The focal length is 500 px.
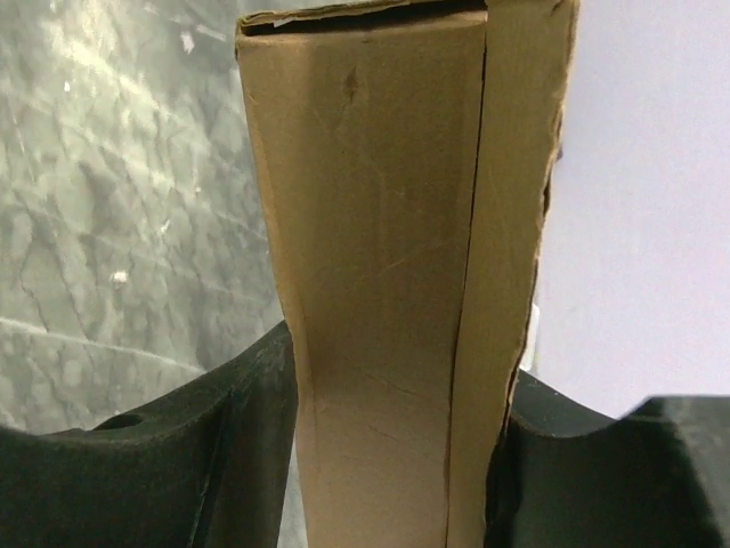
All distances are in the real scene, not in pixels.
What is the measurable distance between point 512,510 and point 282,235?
0.224ft

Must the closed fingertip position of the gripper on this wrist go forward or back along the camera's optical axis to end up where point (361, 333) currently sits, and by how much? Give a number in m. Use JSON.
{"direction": "back", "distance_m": 0.041}

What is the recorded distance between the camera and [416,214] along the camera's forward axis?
3.60 inches

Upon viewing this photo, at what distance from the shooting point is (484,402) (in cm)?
8.7

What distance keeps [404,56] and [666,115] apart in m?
0.525

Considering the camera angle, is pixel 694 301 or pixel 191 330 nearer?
pixel 191 330

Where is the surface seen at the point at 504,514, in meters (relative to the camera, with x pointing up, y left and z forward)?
(-0.035, -0.020, 0.070)

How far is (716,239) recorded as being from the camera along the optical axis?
0.465m

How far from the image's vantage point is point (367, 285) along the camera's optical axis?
0.336ft

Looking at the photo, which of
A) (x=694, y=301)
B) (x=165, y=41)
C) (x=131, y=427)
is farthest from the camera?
(x=694, y=301)

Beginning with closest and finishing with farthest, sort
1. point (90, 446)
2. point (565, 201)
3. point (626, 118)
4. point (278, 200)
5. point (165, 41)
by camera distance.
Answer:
point (90, 446) < point (278, 200) < point (165, 41) < point (626, 118) < point (565, 201)

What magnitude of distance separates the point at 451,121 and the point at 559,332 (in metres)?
0.540

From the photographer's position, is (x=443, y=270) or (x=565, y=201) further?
(x=565, y=201)

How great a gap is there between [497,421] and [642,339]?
0.517m

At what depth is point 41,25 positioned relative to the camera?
0.188m

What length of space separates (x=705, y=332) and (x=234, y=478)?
0.532m

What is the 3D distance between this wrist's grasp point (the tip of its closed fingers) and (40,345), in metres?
0.130

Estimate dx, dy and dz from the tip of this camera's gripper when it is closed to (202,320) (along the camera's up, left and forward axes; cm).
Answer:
(-0.4, 8.1, 9.1)

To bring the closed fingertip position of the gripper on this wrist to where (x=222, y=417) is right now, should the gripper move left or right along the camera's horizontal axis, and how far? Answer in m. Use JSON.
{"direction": "left", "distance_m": 0.026}

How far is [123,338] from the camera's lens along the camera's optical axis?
213mm

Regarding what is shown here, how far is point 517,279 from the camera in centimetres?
7.7

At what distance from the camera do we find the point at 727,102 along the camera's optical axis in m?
0.457

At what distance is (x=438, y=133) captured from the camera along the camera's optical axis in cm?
8.5

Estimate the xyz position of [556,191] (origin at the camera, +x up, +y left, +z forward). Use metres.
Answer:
(0.098, -0.226, 0.571)

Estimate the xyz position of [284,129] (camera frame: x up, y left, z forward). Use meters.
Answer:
(0.028, 0.016, 0.098)

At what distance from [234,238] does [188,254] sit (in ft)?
0.086

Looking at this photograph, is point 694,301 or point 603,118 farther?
point 603,118
